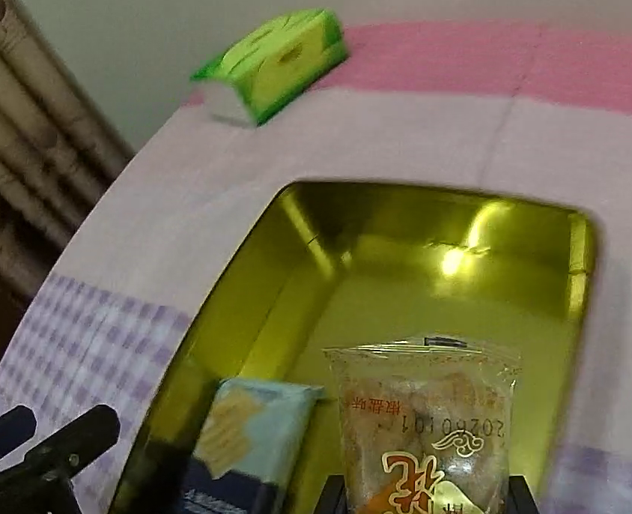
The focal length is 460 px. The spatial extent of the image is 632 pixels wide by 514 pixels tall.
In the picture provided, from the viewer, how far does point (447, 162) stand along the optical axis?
1.004 ft

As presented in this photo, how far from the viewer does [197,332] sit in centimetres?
23.4

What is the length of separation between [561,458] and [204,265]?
26.8 centimetres

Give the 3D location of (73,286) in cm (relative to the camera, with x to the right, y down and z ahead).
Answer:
(-24.7, 1.4, 42.4)

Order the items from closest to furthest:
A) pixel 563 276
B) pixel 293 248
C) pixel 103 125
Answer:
pixel 563 276 < pixel 293 248 < pixel 103 125

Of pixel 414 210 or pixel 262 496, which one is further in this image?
pixel 414 210

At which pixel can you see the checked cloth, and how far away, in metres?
[615,485], 0.144 metres

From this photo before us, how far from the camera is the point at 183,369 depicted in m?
0.227

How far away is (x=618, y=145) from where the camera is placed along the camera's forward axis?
0.856ft

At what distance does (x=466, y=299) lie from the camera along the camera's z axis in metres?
0.232

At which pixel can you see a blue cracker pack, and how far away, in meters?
(237, 462), 0.209 meters

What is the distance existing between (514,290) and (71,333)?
0.363 metres

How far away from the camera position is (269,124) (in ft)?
1.440

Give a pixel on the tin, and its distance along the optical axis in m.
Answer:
(503, 237), 0.223 m

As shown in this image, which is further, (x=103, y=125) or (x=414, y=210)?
(x=103, y=125)

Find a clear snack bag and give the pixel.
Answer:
(424, 500)

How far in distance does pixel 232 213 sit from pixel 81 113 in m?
0.837

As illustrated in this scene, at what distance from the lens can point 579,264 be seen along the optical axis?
0.201 meters

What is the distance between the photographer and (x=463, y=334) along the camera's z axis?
0.218m

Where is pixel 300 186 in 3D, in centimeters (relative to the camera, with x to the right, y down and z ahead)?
(-1.0, -4.1, 26.9)

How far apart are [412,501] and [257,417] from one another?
145 millimetres
